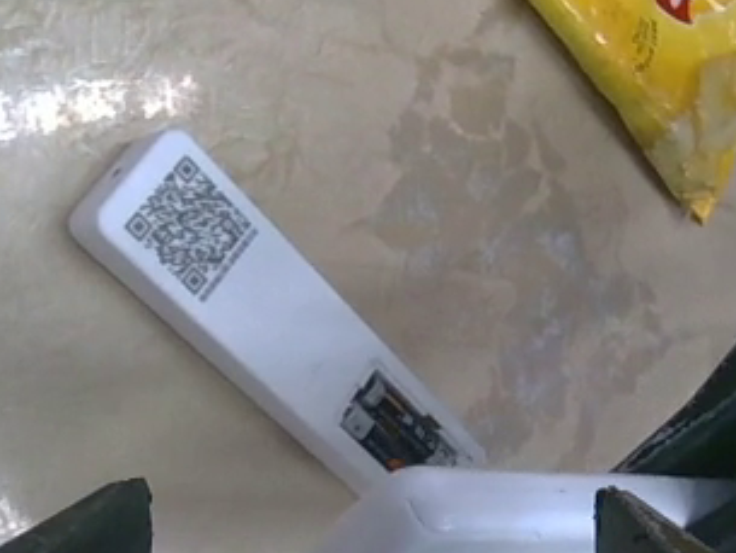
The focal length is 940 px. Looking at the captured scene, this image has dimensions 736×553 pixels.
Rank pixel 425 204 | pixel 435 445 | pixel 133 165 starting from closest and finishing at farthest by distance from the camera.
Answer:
pixel 133 165, pixel 435 445, pixel 425 204

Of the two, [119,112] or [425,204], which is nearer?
[119,112]

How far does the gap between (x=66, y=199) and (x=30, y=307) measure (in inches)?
1.14

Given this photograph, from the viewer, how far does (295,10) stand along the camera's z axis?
0.945 ft

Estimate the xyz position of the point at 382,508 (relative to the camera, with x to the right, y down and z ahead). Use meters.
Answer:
(0.003, 0.042, 0.169)

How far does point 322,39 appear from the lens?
0.294 metres

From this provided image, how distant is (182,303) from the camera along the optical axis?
0.240 metres

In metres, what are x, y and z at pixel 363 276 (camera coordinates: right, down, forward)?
(-0.001, 0.000, 0.302)

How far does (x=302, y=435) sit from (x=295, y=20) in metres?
0.123

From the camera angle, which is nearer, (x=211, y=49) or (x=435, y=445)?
(x=211, y=49)

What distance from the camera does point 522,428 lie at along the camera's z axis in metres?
0.348

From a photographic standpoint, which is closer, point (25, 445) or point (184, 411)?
point (25, 445)

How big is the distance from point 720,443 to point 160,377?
147 mm

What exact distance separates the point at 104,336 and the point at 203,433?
40mm

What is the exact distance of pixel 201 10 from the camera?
26.9 cm

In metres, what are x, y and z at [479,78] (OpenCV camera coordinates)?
(0.039, -0.069, 0.336)

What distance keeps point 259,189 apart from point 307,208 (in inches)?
0.69

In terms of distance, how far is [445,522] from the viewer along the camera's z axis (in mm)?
167

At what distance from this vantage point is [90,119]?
0.814ft

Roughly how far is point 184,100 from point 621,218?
19.9 centimetres

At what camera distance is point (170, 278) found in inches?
9.35

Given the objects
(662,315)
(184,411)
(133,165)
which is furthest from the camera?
(662,315)

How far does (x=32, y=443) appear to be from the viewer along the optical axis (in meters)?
0.236
